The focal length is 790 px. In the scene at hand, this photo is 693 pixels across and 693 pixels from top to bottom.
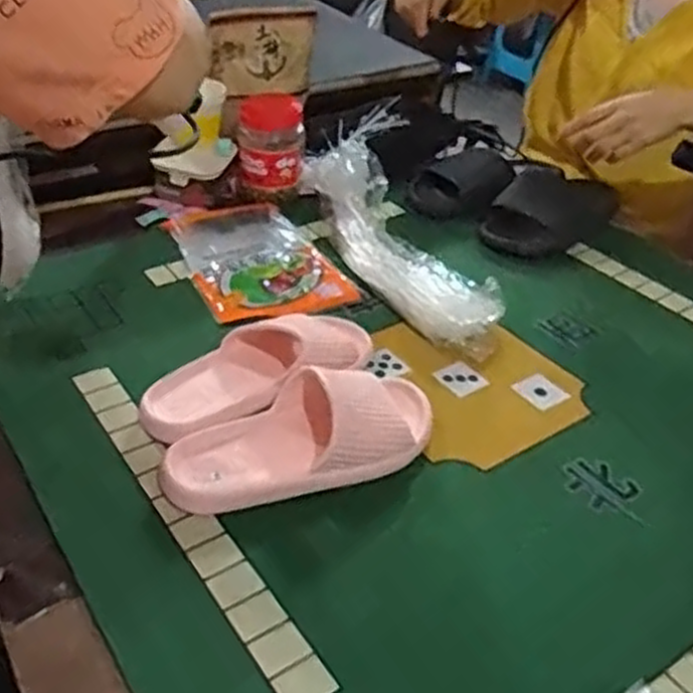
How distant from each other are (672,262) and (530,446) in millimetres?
397

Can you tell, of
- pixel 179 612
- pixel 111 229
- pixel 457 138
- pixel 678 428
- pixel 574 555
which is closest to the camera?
pixel 179 612

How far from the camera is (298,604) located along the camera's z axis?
2.010 ft

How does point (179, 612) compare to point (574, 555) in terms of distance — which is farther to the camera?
point (574, 555)

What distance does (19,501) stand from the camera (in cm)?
66.1

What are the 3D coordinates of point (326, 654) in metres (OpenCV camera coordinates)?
(-0.017, 0.214, 0.585)

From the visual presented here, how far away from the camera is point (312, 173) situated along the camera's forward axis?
110.5cm

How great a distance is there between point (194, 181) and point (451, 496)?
0.583 metres

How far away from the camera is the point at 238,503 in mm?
677

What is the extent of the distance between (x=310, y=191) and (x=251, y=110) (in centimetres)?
14.1

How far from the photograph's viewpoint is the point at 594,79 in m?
1.228

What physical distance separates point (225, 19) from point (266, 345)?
52.1cm

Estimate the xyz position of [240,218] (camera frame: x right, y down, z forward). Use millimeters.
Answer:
(-142, -172, 1043)

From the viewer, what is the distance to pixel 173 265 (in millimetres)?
949

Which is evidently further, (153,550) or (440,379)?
(440,379)

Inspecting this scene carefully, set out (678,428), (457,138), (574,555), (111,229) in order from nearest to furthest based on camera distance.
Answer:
(574,555), (678,428), (111,229), (457,138)

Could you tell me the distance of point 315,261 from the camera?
984 mm

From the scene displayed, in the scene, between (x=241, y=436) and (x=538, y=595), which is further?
(x=241, y=436)

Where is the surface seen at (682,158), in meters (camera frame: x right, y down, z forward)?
(0.425, -0.243, 1.049)

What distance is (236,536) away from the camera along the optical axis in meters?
0.657

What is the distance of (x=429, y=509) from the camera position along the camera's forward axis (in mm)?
692

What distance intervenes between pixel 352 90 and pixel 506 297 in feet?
1.574

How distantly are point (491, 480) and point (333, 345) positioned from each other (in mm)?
187
